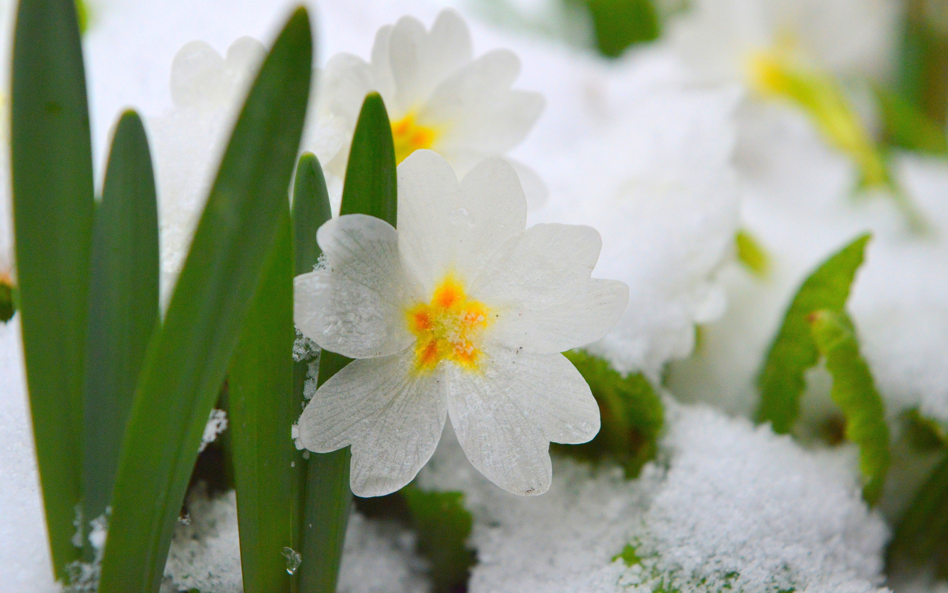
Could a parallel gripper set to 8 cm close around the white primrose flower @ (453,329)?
Yes.
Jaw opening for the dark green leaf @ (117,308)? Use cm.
0.6 cm.
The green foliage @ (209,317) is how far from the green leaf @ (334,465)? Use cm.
2.2 cm.
